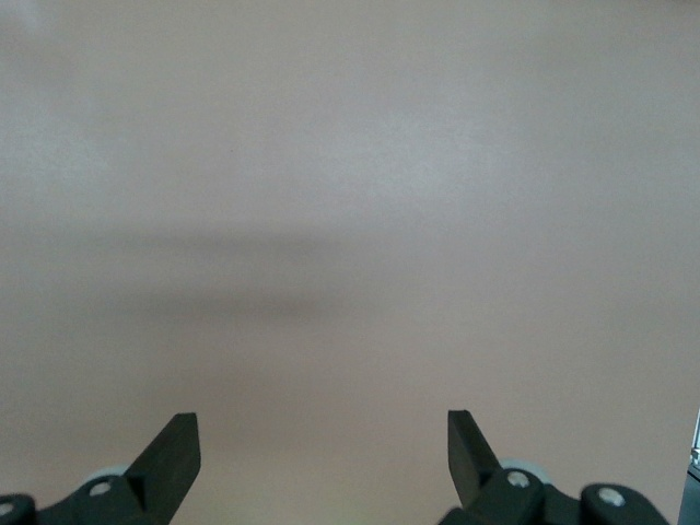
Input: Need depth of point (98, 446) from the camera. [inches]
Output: 26.5 inches
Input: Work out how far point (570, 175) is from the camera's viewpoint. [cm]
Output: 61.9 centimeters
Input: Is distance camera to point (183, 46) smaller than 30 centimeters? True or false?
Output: false
